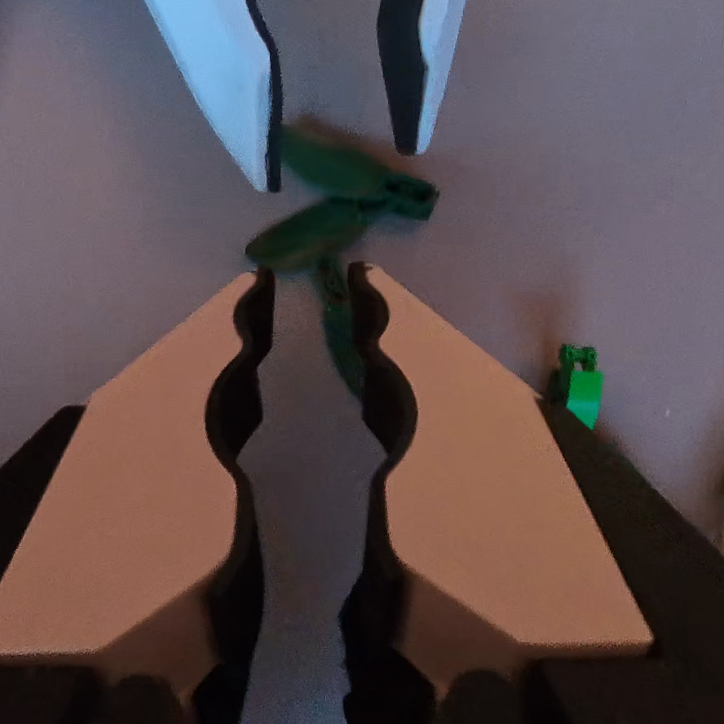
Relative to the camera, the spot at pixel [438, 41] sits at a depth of 125 mm.
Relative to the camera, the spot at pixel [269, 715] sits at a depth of 156 mm.
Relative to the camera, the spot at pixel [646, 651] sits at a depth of 67 mm.
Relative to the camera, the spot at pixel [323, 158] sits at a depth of 176 mm.
